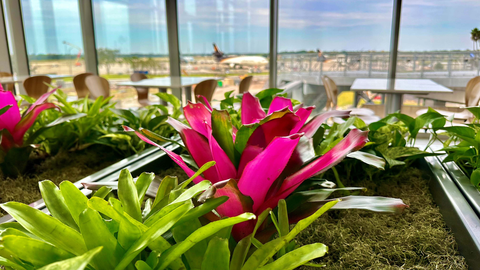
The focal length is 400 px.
### The pink leaf seen at (319, 166) and the green leaf seen at (282, 240): which one is nearer to the camera? Return JSON.
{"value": "green leaf"}

